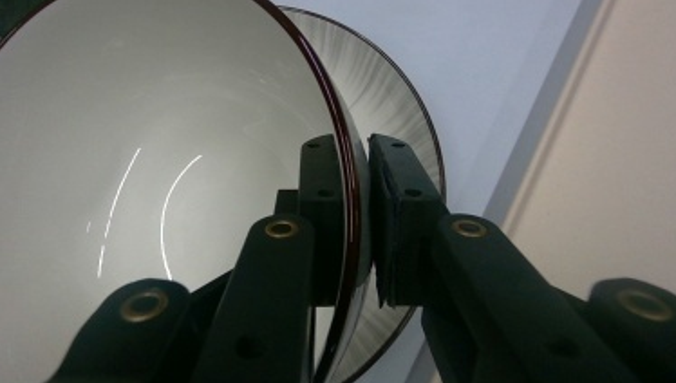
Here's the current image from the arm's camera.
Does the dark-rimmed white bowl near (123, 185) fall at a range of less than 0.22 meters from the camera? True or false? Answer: True.
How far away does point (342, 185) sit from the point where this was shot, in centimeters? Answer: Roughly 8.6 centimeters.
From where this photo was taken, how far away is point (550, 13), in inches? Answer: Roughly 7.9 inches.
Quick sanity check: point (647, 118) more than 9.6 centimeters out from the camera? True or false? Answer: True.
